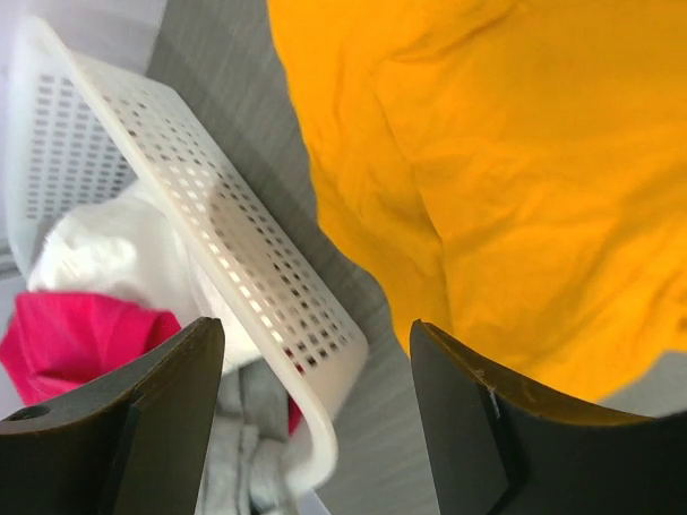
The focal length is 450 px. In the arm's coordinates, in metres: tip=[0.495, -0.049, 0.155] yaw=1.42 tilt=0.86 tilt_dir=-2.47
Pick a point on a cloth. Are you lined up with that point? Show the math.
Cloth: pixel (495, 142)
Where the gripper would land if lowered straight down: (464, 250)
Gap right in the image: about 0.006 m
Gap up in the image: about 0.055 m
Image right, in the arm's axes = (cos(yaw), sin(yaw)) = (cos(1.42), sin(1.42)) = (0.150, 0.989)
Image up, in the arm's axes = (-sin(yaw), cos(yaw)) = (-0.989, 0.150)
Move = gap right * image right + gap up * image up = 0.006 * (0.150, 0.989) + 0.055 * (-0.989, 0.150) = (-0.053, 0.014) m
Target = tip + move = (0.495, -0.049) + (-0.053, 0.014) = (0.442, -0.035) m
Length of the move = sqrt((-0.053)^2 + 0.014^2) = 0.055 m
Lined up (within 0.02 m)? 0.055 >= 0.02, so no
